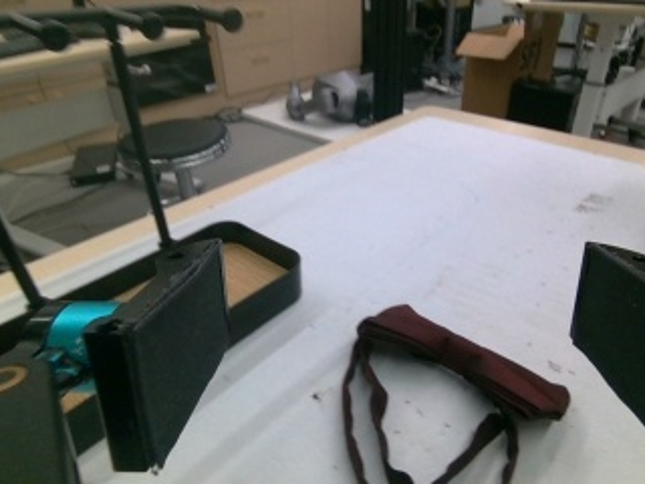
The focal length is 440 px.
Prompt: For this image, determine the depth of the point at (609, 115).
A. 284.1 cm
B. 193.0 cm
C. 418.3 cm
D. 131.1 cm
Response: B

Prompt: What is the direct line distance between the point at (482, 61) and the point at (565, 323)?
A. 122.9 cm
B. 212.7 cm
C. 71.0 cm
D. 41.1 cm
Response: B

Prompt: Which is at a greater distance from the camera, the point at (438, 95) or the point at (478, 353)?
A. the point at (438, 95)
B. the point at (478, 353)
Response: A

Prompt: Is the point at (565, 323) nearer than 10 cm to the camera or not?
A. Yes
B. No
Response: B

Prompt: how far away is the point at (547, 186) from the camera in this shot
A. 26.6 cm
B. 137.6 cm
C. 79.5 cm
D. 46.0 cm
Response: D

